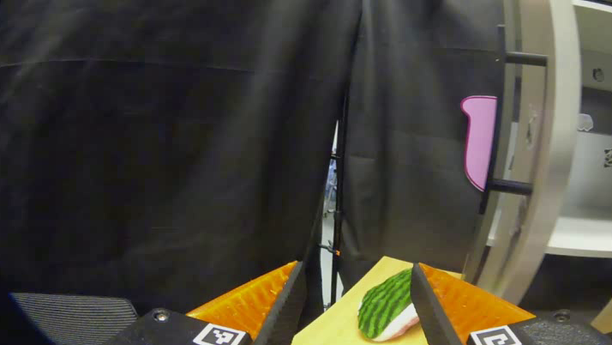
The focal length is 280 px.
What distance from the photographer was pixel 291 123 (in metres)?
0.597

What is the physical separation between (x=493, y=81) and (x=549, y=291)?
0.591 m

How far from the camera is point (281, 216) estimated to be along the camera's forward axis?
0.645 meters

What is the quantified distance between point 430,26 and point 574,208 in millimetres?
663

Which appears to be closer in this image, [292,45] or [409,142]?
[292,45]

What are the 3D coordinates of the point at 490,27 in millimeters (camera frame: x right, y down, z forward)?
(455, -423, 488)

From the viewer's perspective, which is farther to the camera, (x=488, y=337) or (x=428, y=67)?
(x=428, y=67)

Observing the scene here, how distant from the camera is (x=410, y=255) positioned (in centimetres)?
79.3

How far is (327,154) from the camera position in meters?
0.715

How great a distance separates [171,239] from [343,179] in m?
0.504

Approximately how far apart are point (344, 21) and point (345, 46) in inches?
3.29

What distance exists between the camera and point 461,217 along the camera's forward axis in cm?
65.8

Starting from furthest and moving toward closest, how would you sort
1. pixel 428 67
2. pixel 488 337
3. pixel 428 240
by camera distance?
pixel 428 240 > pixel 428 67 > pixel 488 337

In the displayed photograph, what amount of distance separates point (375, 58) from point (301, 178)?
1.420 feet

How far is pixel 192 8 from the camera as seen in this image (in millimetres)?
372

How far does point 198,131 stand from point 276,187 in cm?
22.9

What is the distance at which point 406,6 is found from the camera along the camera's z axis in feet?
2.061

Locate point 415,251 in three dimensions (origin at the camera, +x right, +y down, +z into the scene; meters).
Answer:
(0.328, 0.287, 0.777)

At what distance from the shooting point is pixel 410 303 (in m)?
0.460

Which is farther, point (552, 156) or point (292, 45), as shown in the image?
point (292, 45)

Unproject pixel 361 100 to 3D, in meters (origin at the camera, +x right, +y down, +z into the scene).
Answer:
(0.150, -0.226, 0.725)

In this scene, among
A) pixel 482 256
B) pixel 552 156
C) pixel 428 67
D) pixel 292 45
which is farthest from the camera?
pixel 428 67

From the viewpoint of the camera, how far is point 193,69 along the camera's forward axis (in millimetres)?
420
